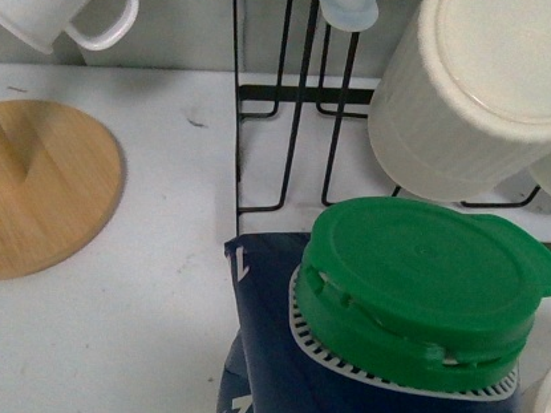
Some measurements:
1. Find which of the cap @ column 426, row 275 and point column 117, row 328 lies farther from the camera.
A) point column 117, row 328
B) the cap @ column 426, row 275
A
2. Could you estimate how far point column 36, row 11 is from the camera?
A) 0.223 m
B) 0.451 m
A
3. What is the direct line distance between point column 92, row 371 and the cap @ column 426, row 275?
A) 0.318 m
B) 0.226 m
B
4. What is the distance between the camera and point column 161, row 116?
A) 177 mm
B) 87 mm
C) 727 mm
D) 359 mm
D
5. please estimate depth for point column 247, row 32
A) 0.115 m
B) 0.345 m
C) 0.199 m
B
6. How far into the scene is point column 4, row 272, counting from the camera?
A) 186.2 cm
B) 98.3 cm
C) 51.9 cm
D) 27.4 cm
D
